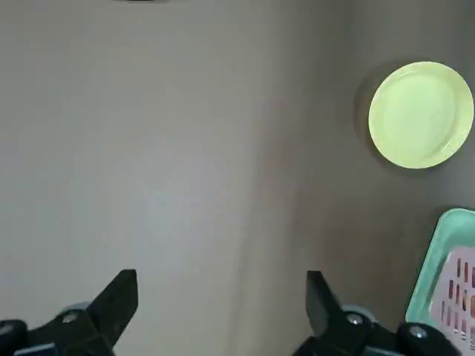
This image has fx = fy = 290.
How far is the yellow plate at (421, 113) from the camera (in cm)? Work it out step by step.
Actual size: about 18.7 cm
Edge pixels: (421, 61), (421, 168)
Size in the image = 168 - 61 = 107 px
Depth = focal length * actual size / size in the image = 290 * 18.7 / 107 = 50.7 cm
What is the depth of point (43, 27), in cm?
50.1
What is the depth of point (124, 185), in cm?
54.2
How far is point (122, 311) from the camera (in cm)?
12.4
